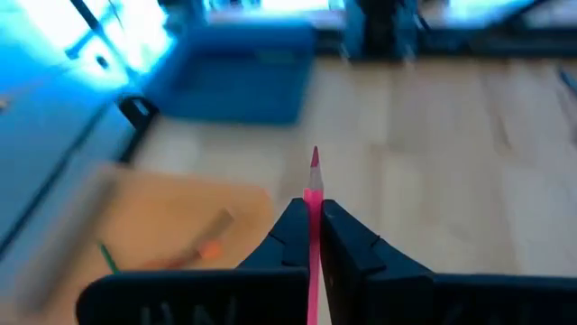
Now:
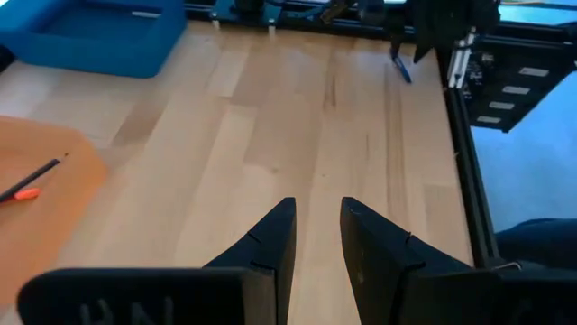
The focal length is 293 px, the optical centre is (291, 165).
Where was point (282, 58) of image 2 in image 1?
[427, 91]
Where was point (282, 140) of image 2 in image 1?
[459, 191]
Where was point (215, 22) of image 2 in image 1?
[345, 58]
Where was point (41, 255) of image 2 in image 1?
hidden
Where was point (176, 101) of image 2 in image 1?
[326, 149]
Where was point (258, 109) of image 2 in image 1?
[419, 155]
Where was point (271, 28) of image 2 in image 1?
[408, 58]
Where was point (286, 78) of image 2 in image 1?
[440, 116]
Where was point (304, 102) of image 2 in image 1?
[470, 143]
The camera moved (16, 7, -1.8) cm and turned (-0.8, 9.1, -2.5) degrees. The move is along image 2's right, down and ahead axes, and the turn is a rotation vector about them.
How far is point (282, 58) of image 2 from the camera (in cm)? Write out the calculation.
In image 1: (427, 91)
Lens distortion: small
Corrected for the turn = (427, 91) rotated by (0.8, -9.1, 2.5) degrees = (377, 96)
Parallax in x = 377 - 282 = 95 px
Pixels from centre = 377 - 291 = 86 px
Depth = (focal length * move right - pixels from centre * move ahead) / parallax = (293 * 16 - 86 * (-1.8)) / 95 = (4688 - (-154.8)) / 95 = 4842.8 / 95 = 51.0 cm
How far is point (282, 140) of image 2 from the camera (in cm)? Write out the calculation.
In image 1: (459, 191)
Lens distortion: small
Corrected for the turn = (459, 191) rotated by (0.8, -9.1, 2.5) degrees = (401, 191)
Parallax in x = 401 - 282 = 119 px
Pixels from centre = 401 - 291 = 110 px
Depth = (focal length * move right - pixels from centre * move ahead) / parallax = (293 * 16 - 110 * (-1.8)) / 119 = (4688 - (-198)) / 119 = 4886 / 119 = 41.1 cm
